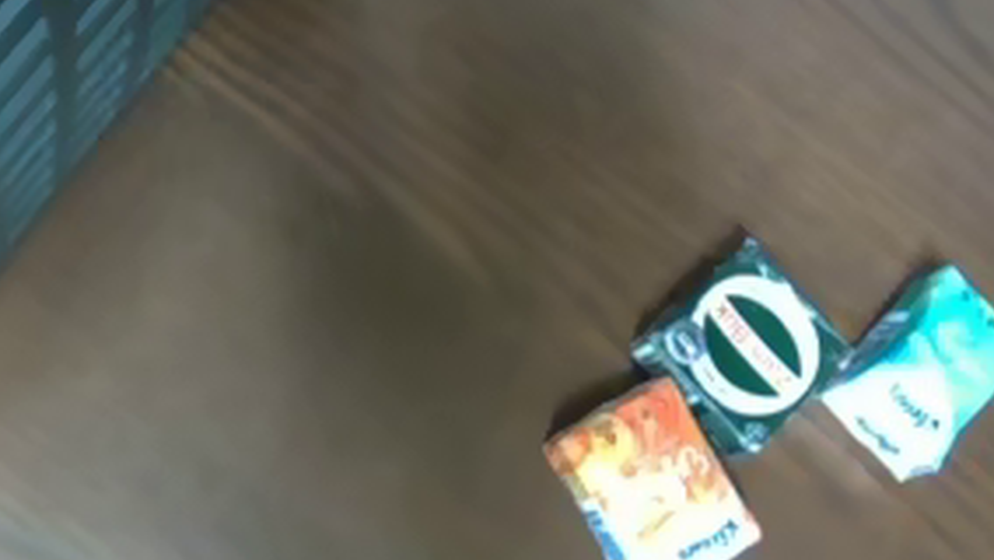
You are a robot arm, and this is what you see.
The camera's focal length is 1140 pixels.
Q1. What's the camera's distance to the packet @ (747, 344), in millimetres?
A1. Close to 449 millimetres.

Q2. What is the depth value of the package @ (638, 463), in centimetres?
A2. The package @ (638, 463) sits about 42.9 centimetres away.

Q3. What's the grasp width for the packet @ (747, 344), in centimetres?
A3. I'd estimate 6.2 centimetres.

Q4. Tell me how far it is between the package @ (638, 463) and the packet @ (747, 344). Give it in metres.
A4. I'd say 0.071 metres.

